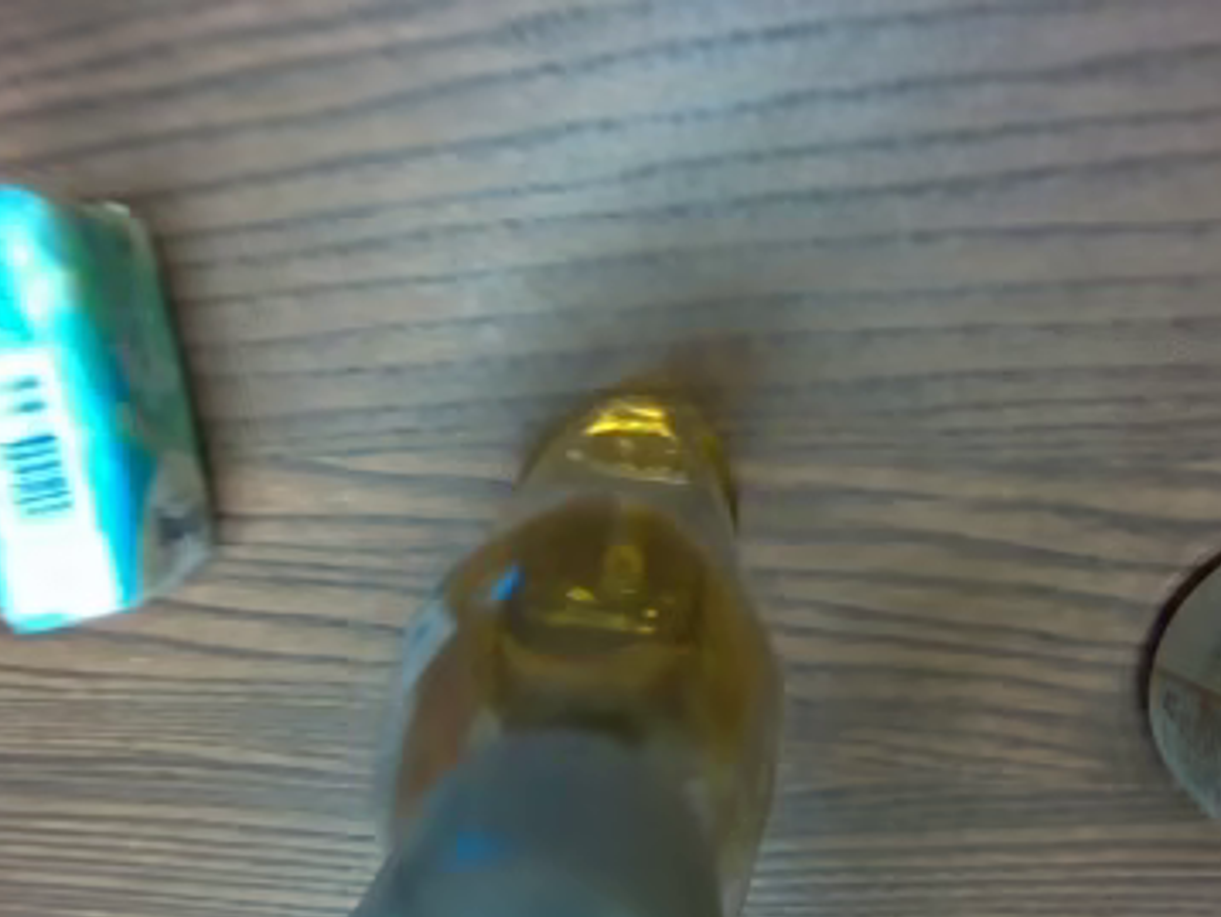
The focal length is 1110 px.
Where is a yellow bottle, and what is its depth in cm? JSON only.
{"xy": [584, 717], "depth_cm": 9.9}
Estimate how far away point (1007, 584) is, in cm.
23.3
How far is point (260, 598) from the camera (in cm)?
25.1
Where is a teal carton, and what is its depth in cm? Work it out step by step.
Pixel: (46, 339)
Edges: (8, 185), (115, 612)
Apparent span = √((115 - 8)² + (612 - 185)²) = 440 px
Real span ≈ 7.4 cm
Depth = focal length · real span / apparent span = 1110 · 7.4 / 440 = 18.7 cm
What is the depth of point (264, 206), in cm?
22.6
